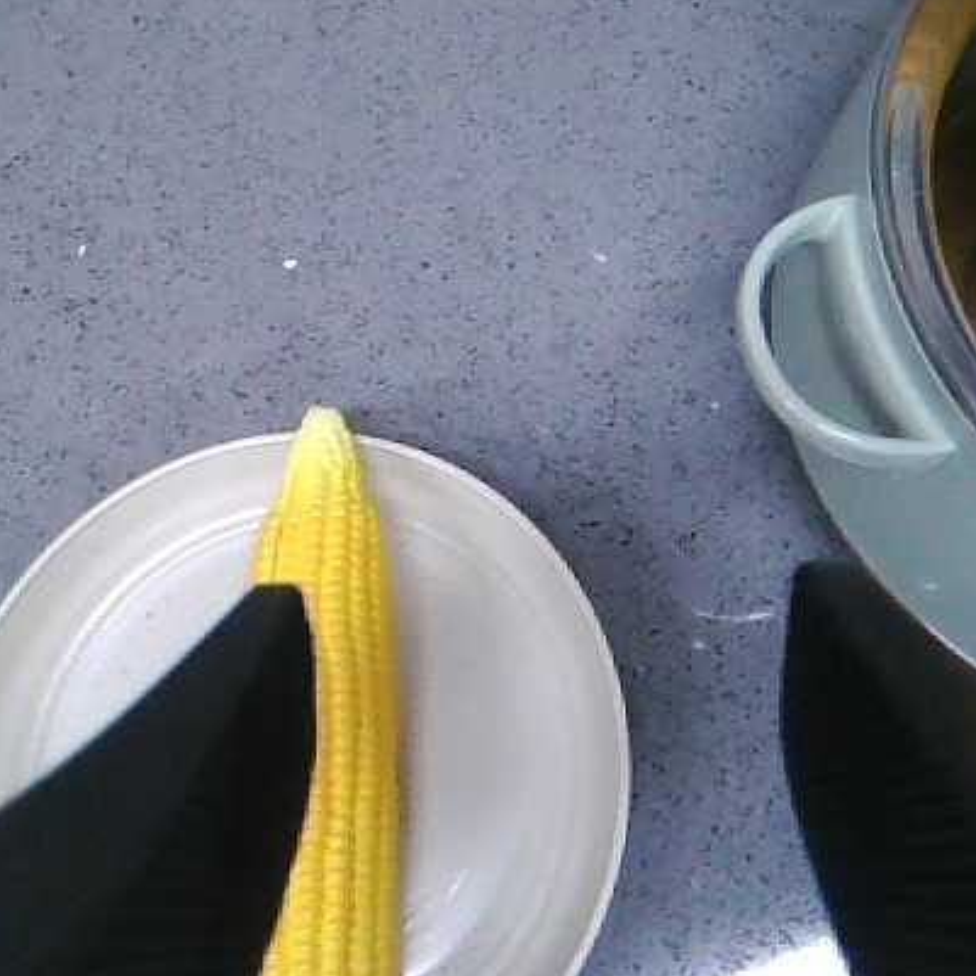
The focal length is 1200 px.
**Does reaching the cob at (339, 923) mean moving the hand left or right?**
left

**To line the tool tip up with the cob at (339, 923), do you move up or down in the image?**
down

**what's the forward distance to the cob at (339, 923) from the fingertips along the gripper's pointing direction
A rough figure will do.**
13 centimeters

